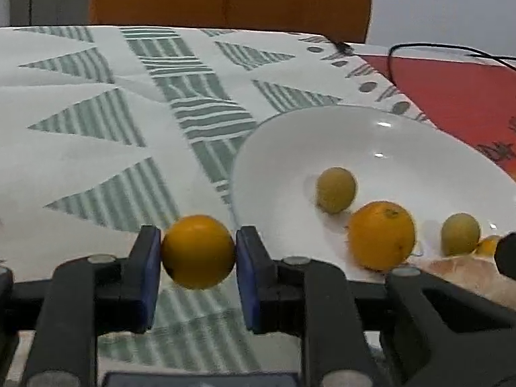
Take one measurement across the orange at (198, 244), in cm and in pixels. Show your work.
True size ≈ 2.2 cm
Endpoints: (198, 214), (198, 289)
Size in pixels = 289 - 214 = 75 px
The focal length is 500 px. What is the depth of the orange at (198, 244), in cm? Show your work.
Depth = focal length × true size / size in pixels = 500 × 2.2 / 75 = 14.7 cm
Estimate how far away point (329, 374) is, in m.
0.062
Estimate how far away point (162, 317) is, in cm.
21.8
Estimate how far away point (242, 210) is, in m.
0.238
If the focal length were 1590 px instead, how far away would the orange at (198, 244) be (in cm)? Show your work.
Depth = focal length × true size / size in pixels = 1590 × 2.2 / 75 = 46.6 cm
